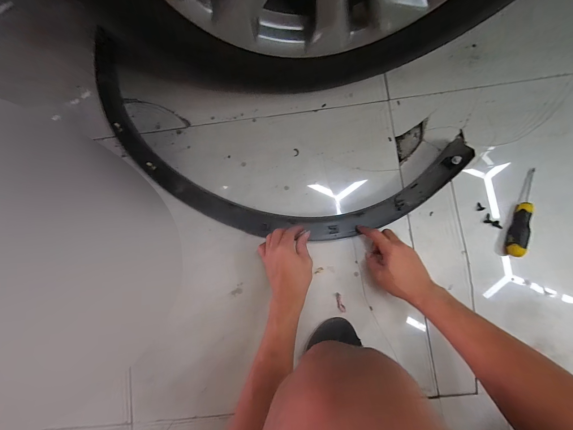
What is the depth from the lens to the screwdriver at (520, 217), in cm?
48.8
